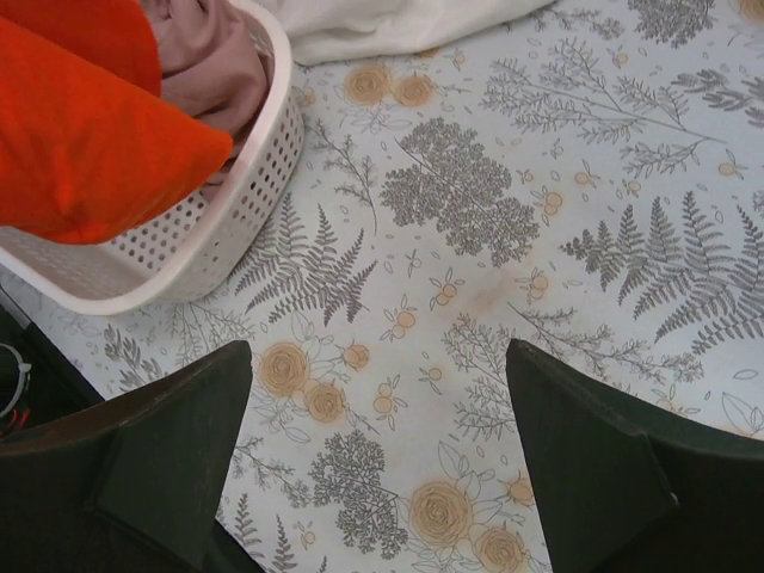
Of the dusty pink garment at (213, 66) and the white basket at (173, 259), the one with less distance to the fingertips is the white basket.
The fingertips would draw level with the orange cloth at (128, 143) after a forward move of 0.115 metres.
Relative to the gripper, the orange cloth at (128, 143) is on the left.
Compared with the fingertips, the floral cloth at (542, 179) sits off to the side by 0.113 metres to the right.
